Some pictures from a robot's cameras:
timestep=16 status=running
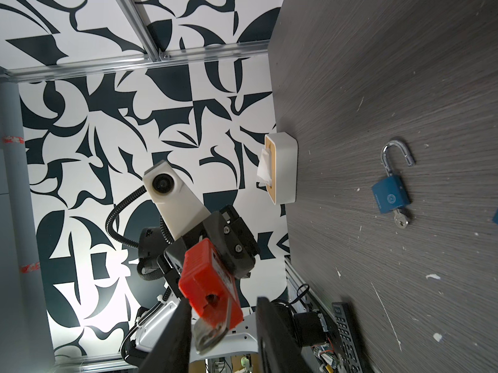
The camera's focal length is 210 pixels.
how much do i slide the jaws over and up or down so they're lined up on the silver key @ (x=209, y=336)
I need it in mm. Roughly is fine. left by 6, down by 21
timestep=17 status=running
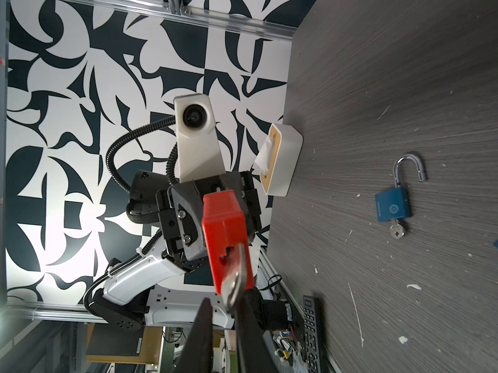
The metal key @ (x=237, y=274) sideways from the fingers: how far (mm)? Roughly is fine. right by 7
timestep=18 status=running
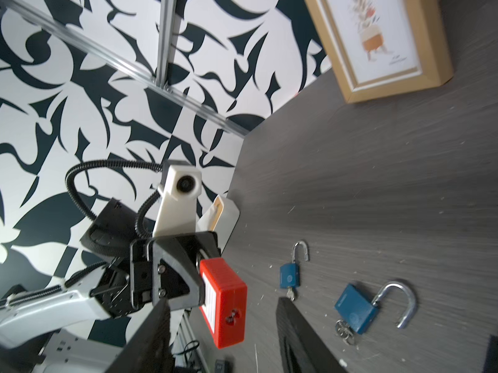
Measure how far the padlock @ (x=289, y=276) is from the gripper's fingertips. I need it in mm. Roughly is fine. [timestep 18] 291
